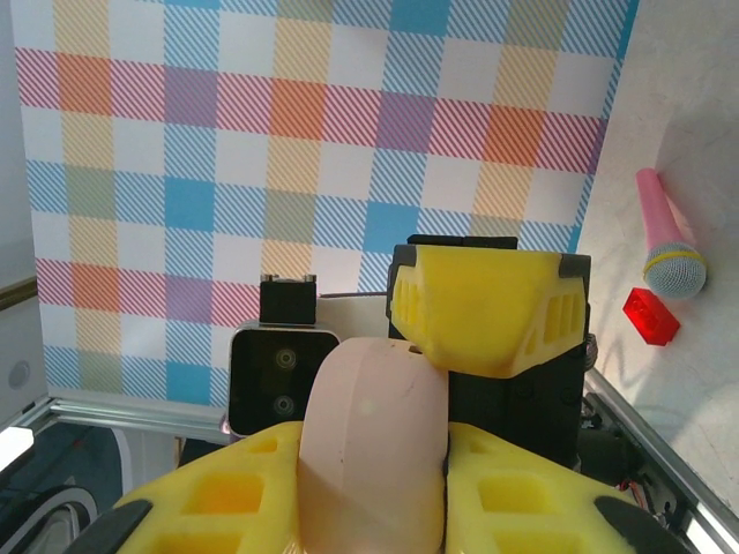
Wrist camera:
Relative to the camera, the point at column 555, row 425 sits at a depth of 0.158 meters.
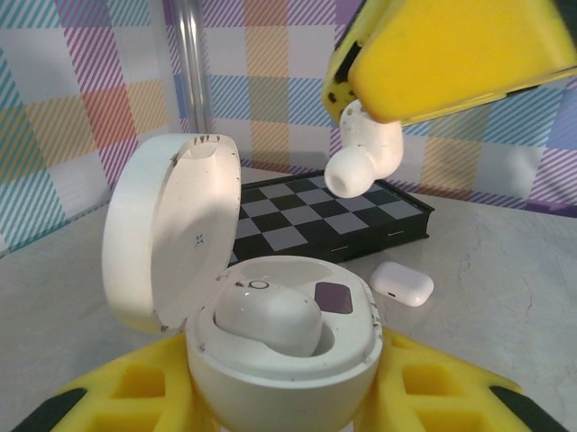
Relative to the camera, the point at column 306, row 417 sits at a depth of 0.056 meters.
